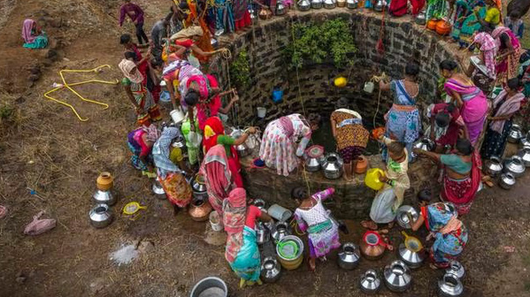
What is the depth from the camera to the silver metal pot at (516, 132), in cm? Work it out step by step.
Edge pixels: (515, 124), (515, 143)
Actual size across the view ≈ 32.9 cm
Apparent size = 143 - 124 = 19 px
Focal length ≈ 390 px
Distance from the camera = focal length × actual size / apparent size = 390 × 32.9 / 19 = 675.3 cm
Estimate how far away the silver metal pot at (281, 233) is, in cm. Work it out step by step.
Edge pixels: (271, 236), (288, 224)
Actual size across the view ≈ 26.8 cm
Apparent size = √((288 - 271)² + (236 - 224)²) = 21 px
Distance from the camera = focal length × actual size / apparent size = 390 × 26.8 / 21 = 497.7 cm
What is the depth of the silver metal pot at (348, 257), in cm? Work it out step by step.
Edge pixels: (348, 242), (348, 269)
Actual size across the view ≈ 34.3 cm
Apparent size = 269 - 242 = 27 px
Distance from the camera = focal length × actual size / apparent size = 390 × 34.3 / 27 = 495.4 cm
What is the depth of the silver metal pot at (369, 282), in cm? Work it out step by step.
Edge pixels: (370, 269), (370, 293)
Actual size across the view ≈ 28.4 cm
Apparent size = 293 - 269 = 24 px
Distance from the camera = focal length × actual size / apparent size = 390 × 28.4 / 24 = 461.5 cm
